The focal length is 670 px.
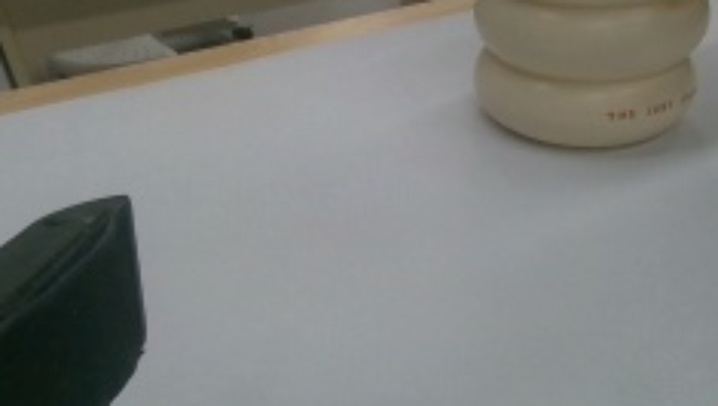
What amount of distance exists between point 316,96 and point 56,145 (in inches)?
5.31

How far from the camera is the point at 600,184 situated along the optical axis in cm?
27.1

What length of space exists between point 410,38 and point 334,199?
0.629 ft

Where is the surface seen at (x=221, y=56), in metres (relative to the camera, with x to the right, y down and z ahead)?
(-0.099, -0.106, 0.480)

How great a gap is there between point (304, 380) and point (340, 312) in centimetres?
2.9

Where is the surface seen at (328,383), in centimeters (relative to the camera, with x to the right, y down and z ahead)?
(-0.9, 5.3, 19.6)

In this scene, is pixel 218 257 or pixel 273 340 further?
pixel 218 257

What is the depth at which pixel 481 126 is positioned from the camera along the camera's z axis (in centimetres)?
32.0

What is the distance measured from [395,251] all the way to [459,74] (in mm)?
164

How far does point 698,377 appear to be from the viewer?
0.19 metres

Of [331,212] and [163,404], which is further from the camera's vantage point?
[331,212]

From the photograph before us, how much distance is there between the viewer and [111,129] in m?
0.35

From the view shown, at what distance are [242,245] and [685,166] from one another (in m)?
0.19

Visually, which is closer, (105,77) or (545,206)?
(545,206)

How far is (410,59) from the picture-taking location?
399mm

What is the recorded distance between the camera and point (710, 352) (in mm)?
193

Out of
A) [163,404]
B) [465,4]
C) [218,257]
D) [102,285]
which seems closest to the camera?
[102,285]

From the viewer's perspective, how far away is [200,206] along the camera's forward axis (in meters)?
0.28

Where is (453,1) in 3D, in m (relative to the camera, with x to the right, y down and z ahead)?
(0.080, -0.169, 0.548)

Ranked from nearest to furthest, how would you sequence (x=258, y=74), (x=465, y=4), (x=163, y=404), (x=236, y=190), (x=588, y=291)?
(x=163, y=404)
(x=588, y=291)
(x=236, y=190)
(x=258, y=74)
(x=465, y=4)

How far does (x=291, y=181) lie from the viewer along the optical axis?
291 mm

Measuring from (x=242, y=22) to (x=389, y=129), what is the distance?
4.017ft

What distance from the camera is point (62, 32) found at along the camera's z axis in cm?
132.4
